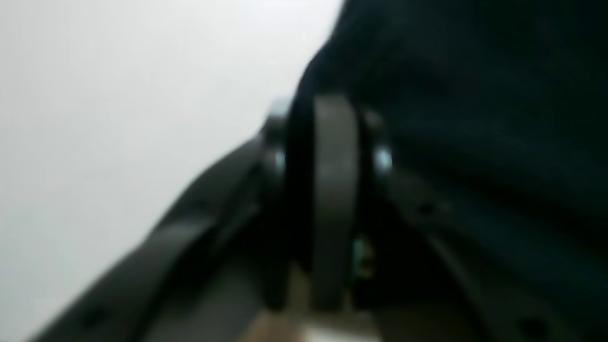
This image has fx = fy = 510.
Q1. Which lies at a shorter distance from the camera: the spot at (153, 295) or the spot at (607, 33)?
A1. The spot at (153, 295) is nearer the lens.

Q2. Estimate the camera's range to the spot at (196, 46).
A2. 0.14 m or so.

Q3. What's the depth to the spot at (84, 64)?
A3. That's 0.14 m.

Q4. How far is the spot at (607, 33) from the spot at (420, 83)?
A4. roughly 0.07 m

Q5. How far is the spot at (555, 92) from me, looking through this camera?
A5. That's 0.16 m.

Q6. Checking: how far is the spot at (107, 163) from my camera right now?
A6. Approximately 0.14 m.

